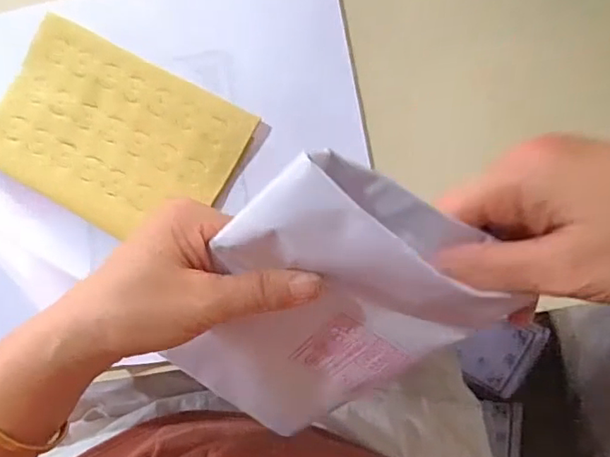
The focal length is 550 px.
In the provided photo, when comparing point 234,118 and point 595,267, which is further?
point 234,118

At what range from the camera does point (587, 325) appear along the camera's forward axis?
0.978m

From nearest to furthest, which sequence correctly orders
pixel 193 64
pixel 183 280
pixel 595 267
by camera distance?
pixel 595 267
pixel 183 280
pixel 193 64

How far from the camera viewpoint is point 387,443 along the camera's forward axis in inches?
19.75

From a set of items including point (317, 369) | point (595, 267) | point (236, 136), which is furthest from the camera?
point (236, 136)

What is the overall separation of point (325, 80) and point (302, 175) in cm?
26.7

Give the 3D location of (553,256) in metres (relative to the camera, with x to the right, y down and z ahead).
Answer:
(0.091, 0.012, 0.228)

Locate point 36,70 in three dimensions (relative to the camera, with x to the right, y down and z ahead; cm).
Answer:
(-21.3, -12.5, 42.4)

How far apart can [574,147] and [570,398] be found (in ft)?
3.018

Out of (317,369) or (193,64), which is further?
(193,64)

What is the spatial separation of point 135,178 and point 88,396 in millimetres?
241

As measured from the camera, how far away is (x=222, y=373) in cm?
34.2

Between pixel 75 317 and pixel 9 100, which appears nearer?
pixel 75 317

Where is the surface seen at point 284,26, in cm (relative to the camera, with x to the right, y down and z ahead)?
(-2.1, -16.3, 48.2)

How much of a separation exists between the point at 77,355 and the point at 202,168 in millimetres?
197

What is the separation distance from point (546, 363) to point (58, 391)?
0.995 metres

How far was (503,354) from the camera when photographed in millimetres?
1000

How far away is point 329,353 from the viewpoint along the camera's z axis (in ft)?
0.994

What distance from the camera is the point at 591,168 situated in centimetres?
22.8

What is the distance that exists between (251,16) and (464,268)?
321 mm

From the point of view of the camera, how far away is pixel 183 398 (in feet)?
1.620

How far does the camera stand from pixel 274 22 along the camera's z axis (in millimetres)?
481

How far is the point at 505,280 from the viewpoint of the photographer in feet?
0.782
